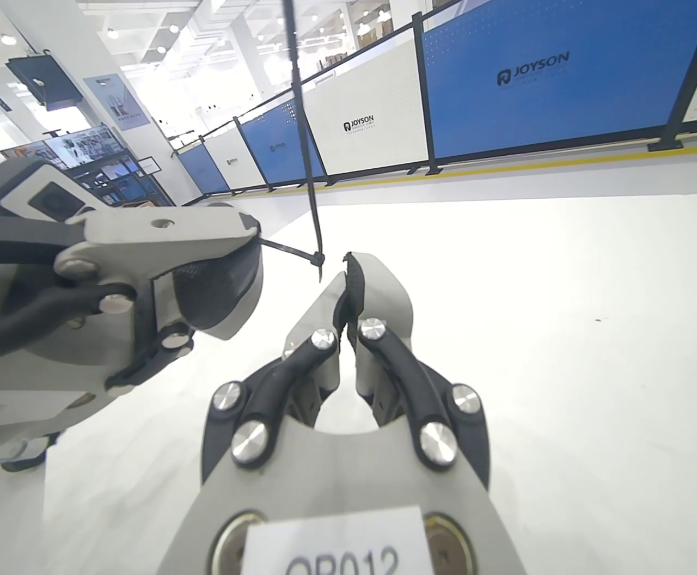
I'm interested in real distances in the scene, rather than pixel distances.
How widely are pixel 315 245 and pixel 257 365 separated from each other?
0.250 m

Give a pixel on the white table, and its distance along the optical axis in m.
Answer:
(545, 300), 0.226 m

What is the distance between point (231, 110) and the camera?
556.9cm

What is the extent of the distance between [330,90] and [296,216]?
1254 millimetres

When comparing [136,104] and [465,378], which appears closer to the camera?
[465,378]

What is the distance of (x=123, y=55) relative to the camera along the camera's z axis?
4.672 metres

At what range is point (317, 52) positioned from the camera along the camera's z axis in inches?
195.42

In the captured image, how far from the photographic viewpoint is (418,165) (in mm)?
2412

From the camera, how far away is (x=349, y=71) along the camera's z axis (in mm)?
2184

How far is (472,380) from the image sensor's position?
0.191m

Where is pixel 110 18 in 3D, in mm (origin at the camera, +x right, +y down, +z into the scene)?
(-4367, -4581, 4280)

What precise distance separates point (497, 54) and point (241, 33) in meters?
5.681

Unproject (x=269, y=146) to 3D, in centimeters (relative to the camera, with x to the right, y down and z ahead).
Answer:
(-111.7, -171.7, 327.6)

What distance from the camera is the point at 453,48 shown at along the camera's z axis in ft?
5.708

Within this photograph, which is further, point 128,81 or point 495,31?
point 128,81

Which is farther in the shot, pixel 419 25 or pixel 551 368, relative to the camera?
pixel 419 25

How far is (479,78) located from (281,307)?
2.279 metres

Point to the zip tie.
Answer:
(303,136)

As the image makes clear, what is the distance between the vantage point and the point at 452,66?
1.804 m
